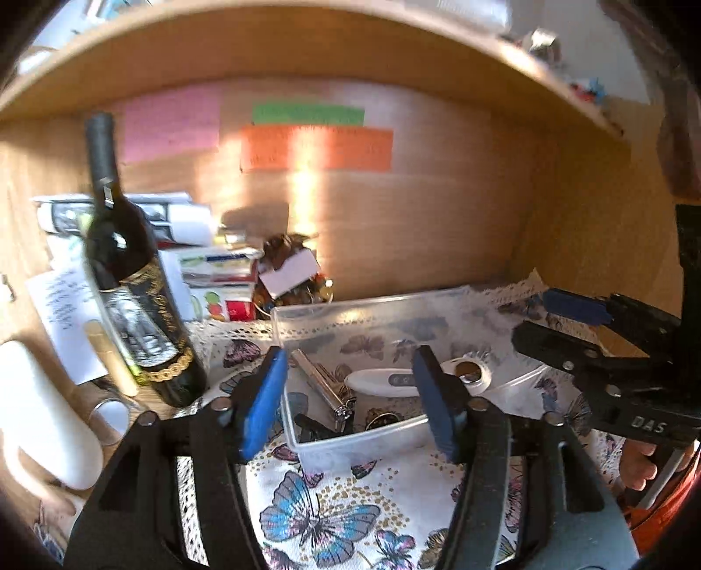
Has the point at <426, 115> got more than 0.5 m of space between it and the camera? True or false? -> False.
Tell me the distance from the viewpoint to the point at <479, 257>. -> 49.4 cm.
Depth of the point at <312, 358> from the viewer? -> 31.2 cm.
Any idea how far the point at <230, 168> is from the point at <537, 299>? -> 56.9 cm.
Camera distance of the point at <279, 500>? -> 16.3 cm.
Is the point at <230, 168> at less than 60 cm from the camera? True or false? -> True.
